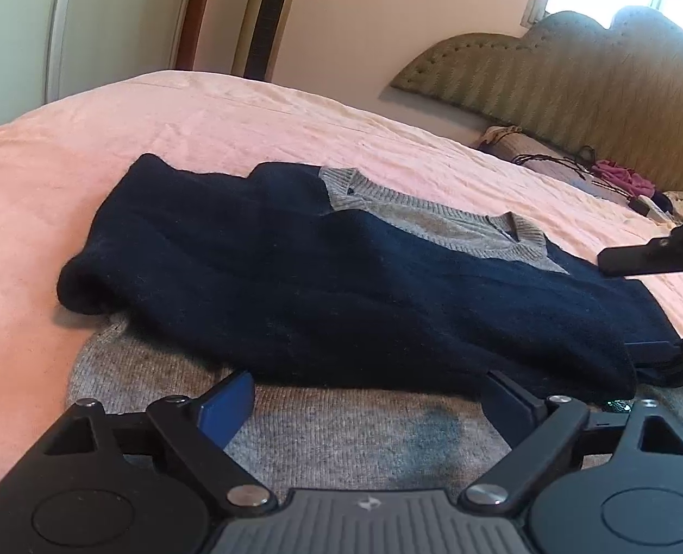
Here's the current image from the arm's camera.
How far does the camera sit from the pink bedsheet at column 20, row 222 in cm? Format: JSON Answer: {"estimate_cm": 18.1}
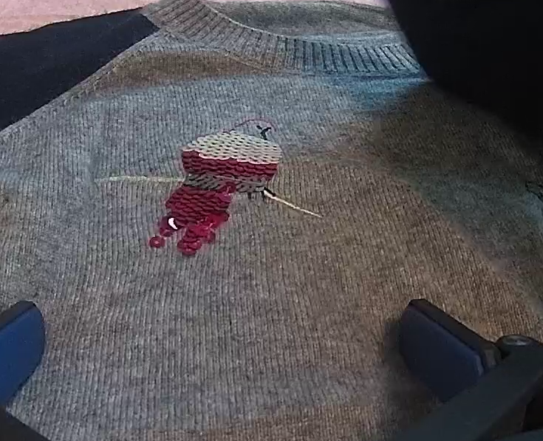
How far does the camera sit from the grey sweater at column 231, row 276 in cm? Format: JSON Answer: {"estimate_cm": 15.6}
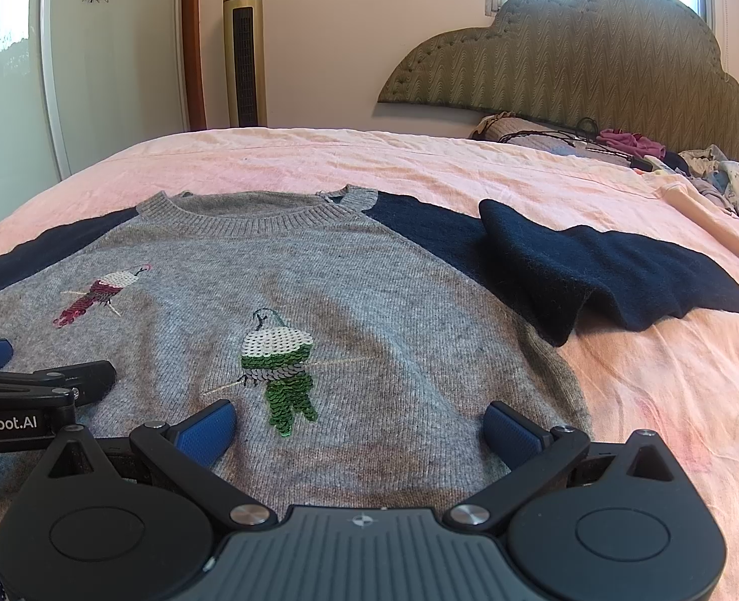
How far does the camera sit from the padded headboard at column 568, row 57 in cm? Format: JSON Answer: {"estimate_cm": 103.8}
